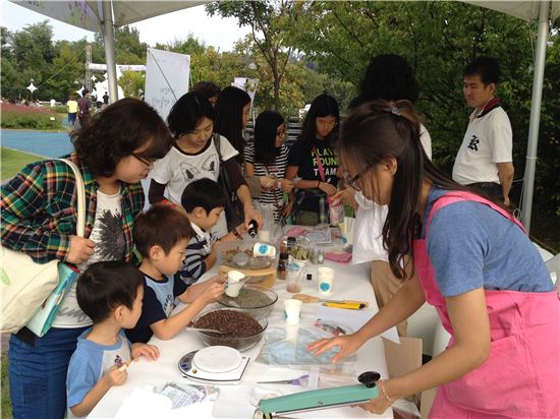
The surface at (473, 320) has a depth from the camera of 168 centimetres.
The depth of the shoulder bag at (230, 193) minus the depth of the kitchen scale at (214, 365) comes out to 152 centimetres.
The clear plastic bag at (295, 347) lies at roughly 218 centimetres from the camera.
Seen from the camera, of the surface at (283, 355) and the surface at (257, 280) the further one is the surface at (257, 280).
Along the camera's viewing axis, the bowl of coffee beans at (230, 327) is 219 centimetres out.
The real-world distance between the kitchen scale at (214, 365) and the clear plastic bag at (295, 347) is approximately 29 centimetres.
The estimated depth of the surface at (30, 279) from the camera is 213 centimetres.
